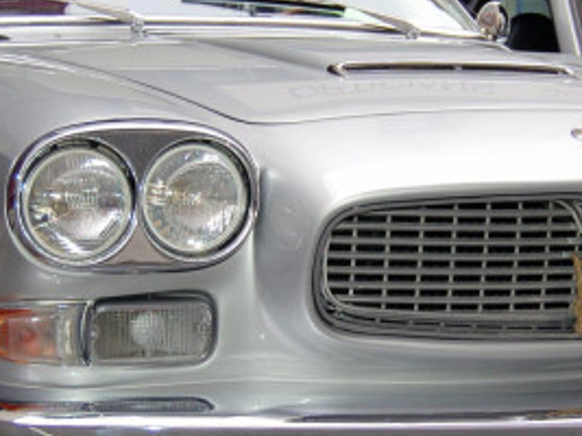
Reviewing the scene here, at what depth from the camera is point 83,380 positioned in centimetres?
297

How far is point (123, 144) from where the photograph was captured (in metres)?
3.02

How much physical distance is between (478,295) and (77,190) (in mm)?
741

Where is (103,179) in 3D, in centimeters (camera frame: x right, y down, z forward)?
(-32, -7, 302)

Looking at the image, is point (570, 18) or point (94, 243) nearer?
point (94, 243)

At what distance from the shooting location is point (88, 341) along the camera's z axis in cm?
298

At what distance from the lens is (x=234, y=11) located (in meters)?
4.50

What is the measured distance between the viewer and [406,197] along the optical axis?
10.1 ft

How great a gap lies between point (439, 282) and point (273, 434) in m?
0.44

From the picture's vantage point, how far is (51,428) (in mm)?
2913

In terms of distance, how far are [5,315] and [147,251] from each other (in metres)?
0.27

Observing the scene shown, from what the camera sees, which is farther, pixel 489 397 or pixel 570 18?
pixel 570 18

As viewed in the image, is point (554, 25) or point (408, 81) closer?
point (408, 81)

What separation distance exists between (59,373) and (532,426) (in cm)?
81

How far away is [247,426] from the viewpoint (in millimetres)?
2921

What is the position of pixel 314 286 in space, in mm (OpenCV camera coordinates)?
(42, 119, 3045)

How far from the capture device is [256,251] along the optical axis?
3.04 m

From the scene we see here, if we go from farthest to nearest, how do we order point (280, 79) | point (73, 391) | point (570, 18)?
point (570, 18) → point (280, 79) → point (73, 391)

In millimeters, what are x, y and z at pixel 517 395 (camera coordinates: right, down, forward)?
(404, 317, 3117)

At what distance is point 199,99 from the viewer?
3289mm

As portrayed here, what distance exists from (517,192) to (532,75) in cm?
76

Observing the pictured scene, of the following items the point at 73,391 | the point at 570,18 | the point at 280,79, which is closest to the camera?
the point at 73,391

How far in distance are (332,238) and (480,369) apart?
0.35 metres
